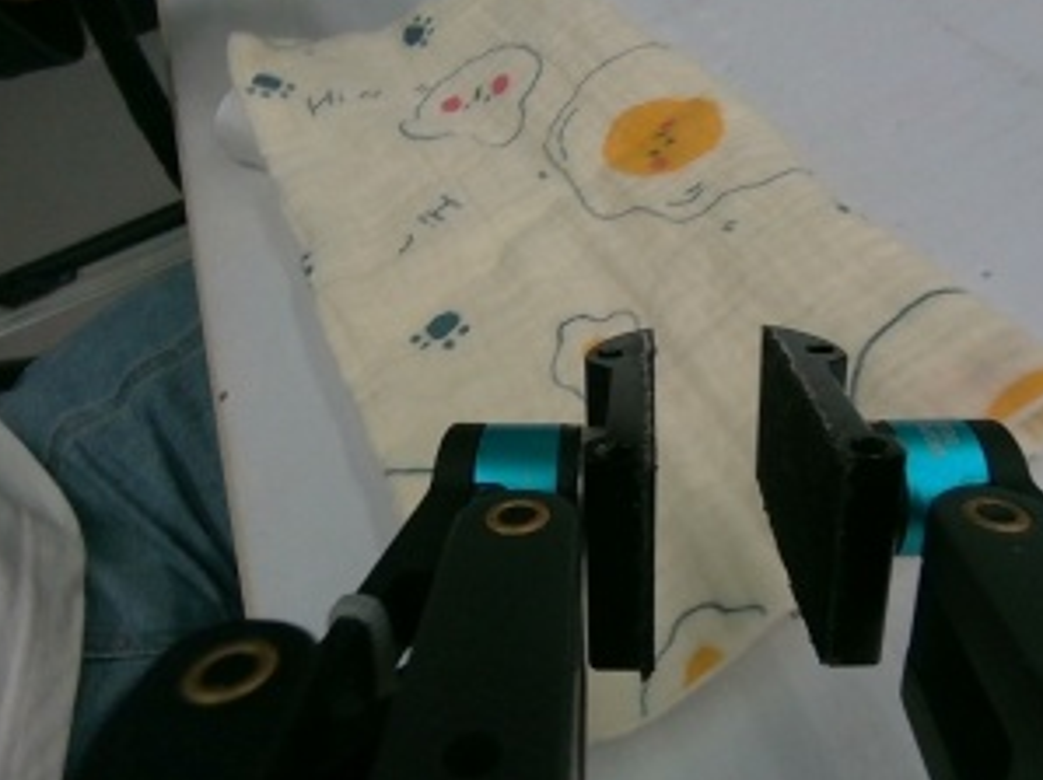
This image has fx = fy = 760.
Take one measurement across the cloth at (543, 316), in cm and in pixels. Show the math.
Actual size ≈ 14.1 cm
Edges: (378, 452), (771, 131)
Size in the image = √((771 − 378)² + (452 − 131)²) = 507 px
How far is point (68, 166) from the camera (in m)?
1.47
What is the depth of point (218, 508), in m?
0.32
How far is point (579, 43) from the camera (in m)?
0.26
